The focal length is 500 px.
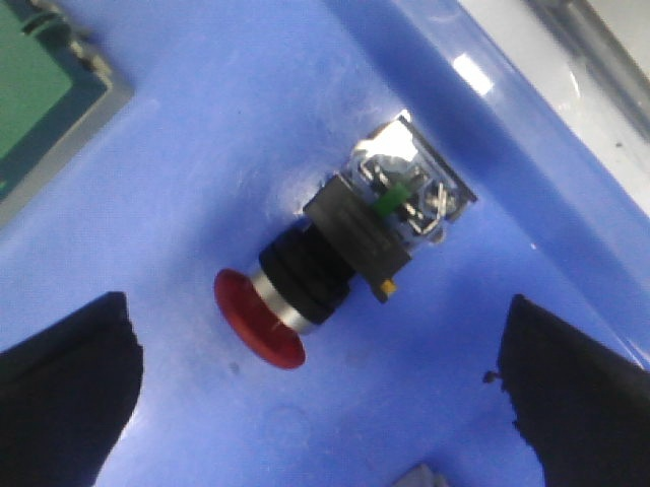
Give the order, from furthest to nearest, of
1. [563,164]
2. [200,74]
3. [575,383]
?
[200,74] → [563,164] → [575,383]

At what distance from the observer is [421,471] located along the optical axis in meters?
0.17

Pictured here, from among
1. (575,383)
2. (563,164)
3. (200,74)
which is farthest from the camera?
(200,74)

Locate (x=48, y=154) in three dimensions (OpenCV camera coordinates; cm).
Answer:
(-9.4, -2.2, 17.0)

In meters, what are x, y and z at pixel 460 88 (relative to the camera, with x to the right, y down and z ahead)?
(0.038, -0.037, 0.142)

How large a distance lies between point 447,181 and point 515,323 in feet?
0.18

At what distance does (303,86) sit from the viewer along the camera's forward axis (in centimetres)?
16.8

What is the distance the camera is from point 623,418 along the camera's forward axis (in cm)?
6.7

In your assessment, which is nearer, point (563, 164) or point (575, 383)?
point (575, 383)

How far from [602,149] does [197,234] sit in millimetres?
140

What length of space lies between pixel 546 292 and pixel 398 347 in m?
0.05

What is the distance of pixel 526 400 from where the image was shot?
92mm

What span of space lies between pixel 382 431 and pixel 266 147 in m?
0.11

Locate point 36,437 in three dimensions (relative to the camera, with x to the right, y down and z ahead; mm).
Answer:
(-40, 30, 69)

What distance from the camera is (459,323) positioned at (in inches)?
6.77

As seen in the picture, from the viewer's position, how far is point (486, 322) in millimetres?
171

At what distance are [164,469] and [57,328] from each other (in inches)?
5.43

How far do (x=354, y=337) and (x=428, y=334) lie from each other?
25 millimetres

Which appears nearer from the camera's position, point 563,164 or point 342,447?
point 563,164

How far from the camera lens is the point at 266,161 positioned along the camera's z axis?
0.17 metres

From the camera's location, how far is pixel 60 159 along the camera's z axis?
6.96 inches

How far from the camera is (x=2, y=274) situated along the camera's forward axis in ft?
0.62
